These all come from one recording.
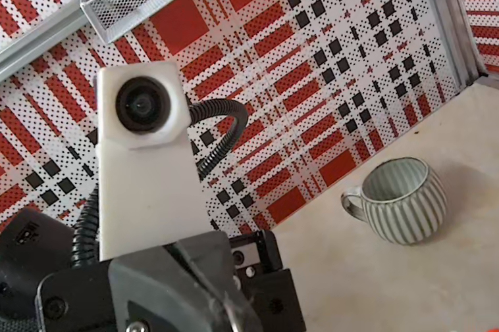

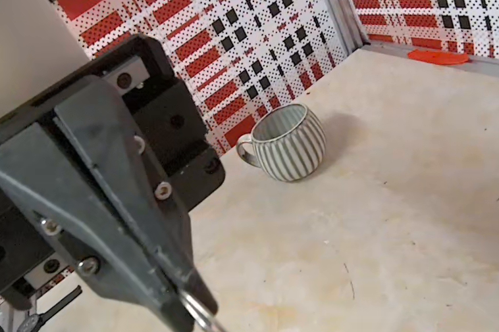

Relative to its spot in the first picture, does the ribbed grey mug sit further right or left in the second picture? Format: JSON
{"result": "left"}
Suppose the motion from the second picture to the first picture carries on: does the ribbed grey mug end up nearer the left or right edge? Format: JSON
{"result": "right"}
